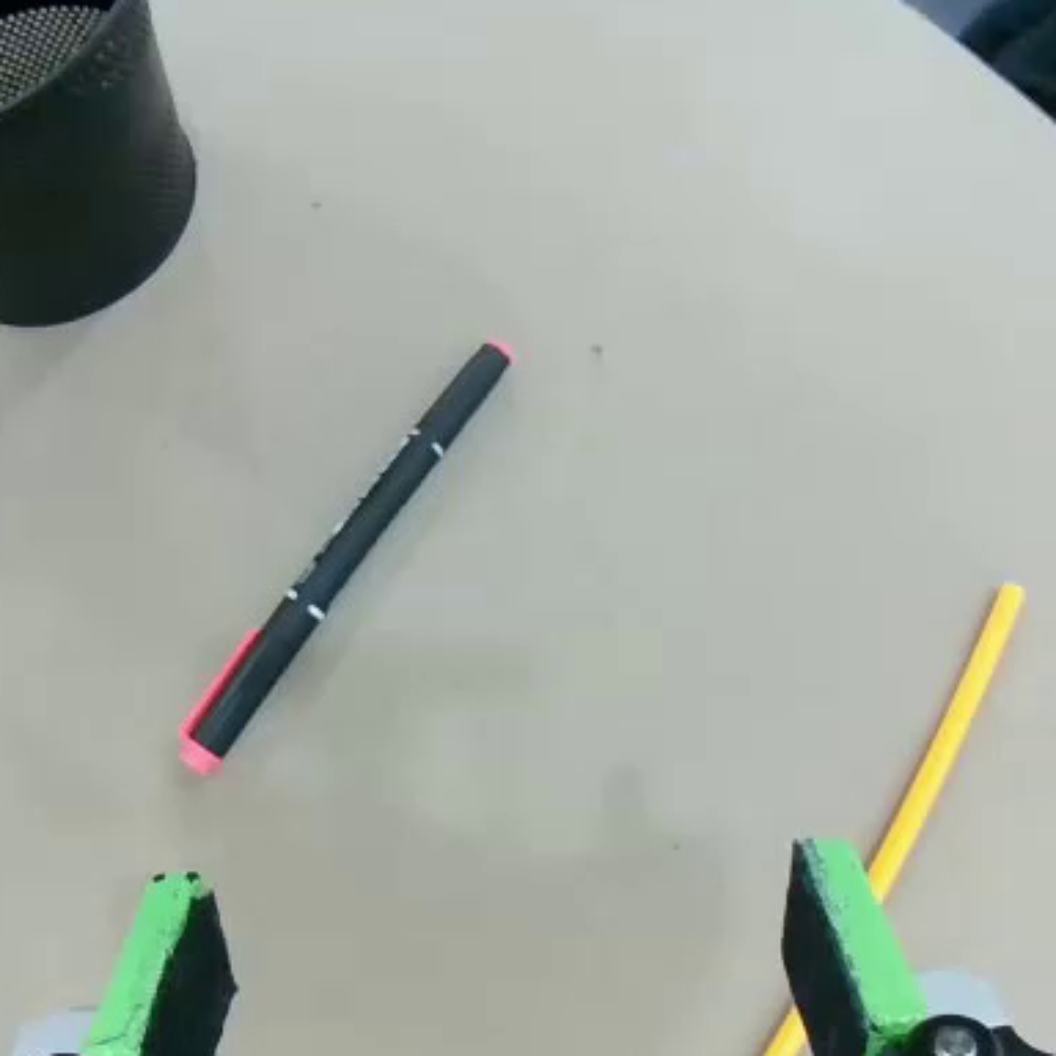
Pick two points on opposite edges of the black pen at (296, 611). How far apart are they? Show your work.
Physical size ≈ 13.0 cm
Opposite edges: (186, 764), (491, 343)
Apparent size = √((491 − 186)² + (764 − 343)²) = 520 px
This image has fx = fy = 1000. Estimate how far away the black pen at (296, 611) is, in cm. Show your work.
Depth = focal length × physical size ÷ apparent size = 1000 × 13.0 ÷ 520 = 25.0 cm
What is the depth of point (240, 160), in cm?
25.2
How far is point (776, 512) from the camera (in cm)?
26.4
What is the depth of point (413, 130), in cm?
25.9
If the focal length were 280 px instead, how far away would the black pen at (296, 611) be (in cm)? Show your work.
Depth = focal length × physical size ÷ apparent size = 280 × 13.0 ÷ 520 = 7.0 cm
